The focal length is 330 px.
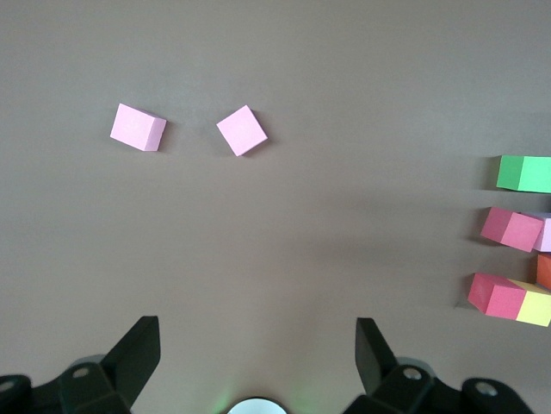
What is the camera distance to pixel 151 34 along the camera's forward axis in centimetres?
58.9

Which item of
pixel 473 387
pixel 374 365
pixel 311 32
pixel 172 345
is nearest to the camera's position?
pixel 473 387

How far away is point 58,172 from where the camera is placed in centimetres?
63.7

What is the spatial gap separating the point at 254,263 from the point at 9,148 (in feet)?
1.691

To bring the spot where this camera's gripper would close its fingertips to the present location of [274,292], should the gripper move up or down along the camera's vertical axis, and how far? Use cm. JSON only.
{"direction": "down", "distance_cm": 10.3}

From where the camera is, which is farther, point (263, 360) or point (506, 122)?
point (263, 360)

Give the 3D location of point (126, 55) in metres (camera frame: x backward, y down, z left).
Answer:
(-0.597, -0.279, 0.274)

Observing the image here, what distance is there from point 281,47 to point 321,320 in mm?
528

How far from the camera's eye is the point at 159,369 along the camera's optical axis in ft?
2.332

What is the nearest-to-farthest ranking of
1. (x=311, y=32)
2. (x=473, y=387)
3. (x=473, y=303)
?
(x=473, y=387), (x=311, y=32), (x=473, y=303)

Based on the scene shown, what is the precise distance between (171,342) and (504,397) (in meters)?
0.707

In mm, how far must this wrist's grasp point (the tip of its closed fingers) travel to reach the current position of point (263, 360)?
595

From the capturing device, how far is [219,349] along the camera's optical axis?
0.699 metres

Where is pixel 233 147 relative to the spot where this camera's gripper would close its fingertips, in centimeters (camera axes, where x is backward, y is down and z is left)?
(-40.0, -17.0, 6.5)

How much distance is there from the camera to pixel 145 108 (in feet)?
2.012

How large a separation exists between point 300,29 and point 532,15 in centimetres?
39.9

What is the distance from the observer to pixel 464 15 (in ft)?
1.884

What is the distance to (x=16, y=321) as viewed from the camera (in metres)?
0.695

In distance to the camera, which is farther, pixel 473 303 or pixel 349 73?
pixel 473 303

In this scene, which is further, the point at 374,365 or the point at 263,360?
the point at 263,360

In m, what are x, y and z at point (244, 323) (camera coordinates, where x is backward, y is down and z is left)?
(-0.687, 0.231, 0.070)

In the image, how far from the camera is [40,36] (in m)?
0.593

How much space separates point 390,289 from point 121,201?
1.831 feet

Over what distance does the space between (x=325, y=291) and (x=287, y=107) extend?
0.365 meters

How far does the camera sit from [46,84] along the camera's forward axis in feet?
1.994

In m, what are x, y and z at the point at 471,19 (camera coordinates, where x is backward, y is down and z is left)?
(-0.575, -0.332, -0.336)

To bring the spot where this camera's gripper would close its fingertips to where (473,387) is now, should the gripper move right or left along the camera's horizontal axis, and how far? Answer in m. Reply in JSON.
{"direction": "right", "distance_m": 0.068}
